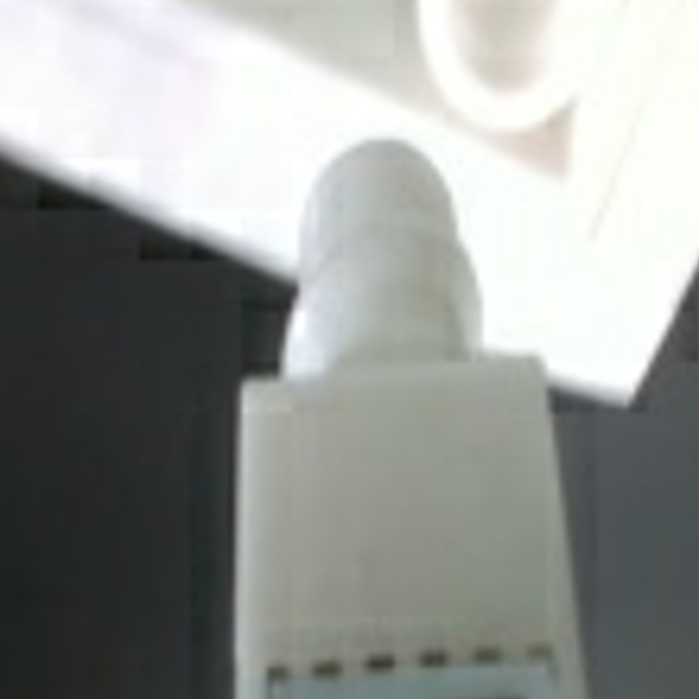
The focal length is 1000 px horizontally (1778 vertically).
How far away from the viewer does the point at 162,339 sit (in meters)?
0.23

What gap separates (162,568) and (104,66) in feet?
0.36

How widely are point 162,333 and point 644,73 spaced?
113 mm

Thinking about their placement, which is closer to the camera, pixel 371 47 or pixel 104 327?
pixel 371 47

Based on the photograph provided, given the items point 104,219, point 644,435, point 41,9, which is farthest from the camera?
point 644,435

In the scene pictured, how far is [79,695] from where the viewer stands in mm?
285

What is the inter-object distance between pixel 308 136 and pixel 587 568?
12.5cm

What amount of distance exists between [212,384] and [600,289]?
0.09m

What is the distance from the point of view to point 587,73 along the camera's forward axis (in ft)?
0.57

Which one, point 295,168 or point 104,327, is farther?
point 104,327

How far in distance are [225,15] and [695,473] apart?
0.14m

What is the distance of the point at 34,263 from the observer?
0.729 ft

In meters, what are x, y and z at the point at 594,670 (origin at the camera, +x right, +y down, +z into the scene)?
(0.069, 0.051, 0.281)

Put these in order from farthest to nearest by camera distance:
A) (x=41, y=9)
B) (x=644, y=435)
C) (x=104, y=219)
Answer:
(x=644, y=435) > (x=104, y=219) > (x=41, y=9)

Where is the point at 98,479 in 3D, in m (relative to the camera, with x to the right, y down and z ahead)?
(-0.063, 0.018, 0.250)

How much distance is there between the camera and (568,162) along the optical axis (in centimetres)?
18.2

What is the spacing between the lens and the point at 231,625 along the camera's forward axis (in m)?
0.27

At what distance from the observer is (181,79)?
0.17 m

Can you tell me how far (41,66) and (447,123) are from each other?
0.07m

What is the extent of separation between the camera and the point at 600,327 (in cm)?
19.3

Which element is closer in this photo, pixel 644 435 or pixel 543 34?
pixel 543 34

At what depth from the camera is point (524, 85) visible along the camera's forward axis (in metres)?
0.17

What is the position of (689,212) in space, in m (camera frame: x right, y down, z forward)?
(0.061, -0.014, 0.181)
